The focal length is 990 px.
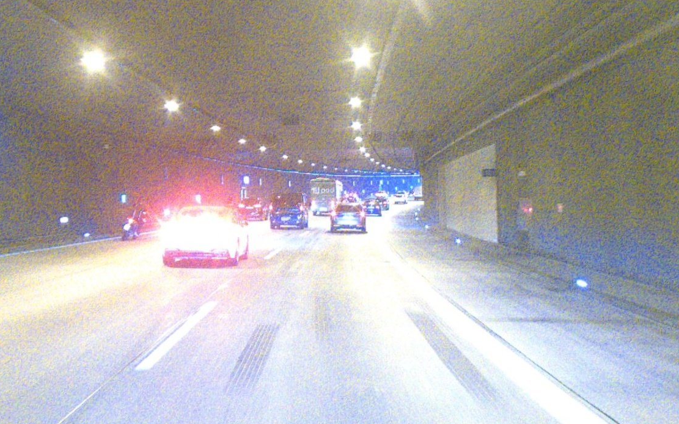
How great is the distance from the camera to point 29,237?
1334 inches

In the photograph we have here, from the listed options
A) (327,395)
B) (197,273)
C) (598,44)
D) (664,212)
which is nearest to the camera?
(327,395)

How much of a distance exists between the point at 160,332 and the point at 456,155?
36.4 meters

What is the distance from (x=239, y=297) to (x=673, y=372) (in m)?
8.32

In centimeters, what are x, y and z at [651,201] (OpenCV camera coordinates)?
(540, -17, 1707)

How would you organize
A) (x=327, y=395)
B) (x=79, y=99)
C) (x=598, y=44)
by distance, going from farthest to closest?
(x=79, y=99), (x=598, y=44), (x=327, y=395)

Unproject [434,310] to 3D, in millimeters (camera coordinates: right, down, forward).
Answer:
(1389, 1367, 14423)

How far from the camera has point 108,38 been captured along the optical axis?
71.8 feet

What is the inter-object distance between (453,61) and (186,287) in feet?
39.6

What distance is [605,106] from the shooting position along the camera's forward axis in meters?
19.8

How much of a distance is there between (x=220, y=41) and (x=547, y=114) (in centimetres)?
850

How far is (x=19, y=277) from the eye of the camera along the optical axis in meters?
19.6

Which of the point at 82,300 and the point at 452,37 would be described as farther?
the point at 452,37

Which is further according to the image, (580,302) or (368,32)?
(368,32)

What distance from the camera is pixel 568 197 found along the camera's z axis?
23106 millimetres

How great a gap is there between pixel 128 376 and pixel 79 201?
108 feet

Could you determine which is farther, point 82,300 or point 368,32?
point 368,32

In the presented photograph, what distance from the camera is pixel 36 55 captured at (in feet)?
79.1

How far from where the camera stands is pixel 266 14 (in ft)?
63.7

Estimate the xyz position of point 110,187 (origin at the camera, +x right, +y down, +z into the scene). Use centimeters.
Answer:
(-1055, -106, 4542)

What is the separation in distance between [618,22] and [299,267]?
965 centimetres

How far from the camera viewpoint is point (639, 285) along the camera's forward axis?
1715 cm

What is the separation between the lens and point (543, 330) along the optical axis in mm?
12121
